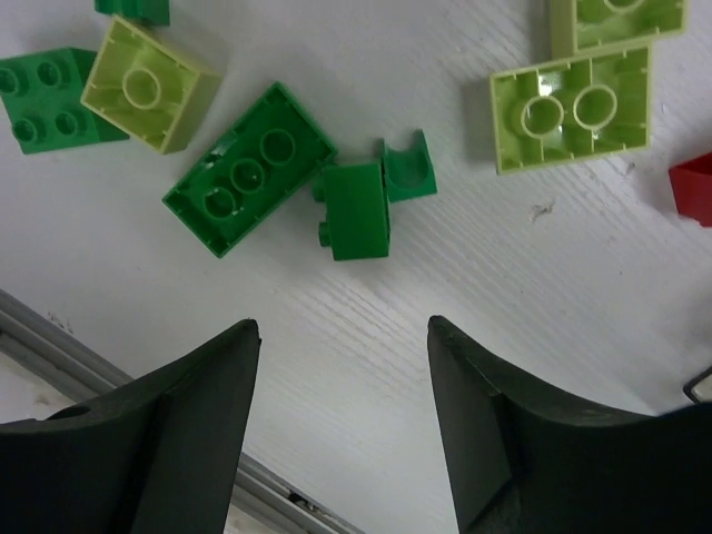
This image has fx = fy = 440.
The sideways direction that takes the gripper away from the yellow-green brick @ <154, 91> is right.
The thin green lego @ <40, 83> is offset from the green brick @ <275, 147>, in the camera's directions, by 0.075 m left, 0.017 m up and 0.016 m back.
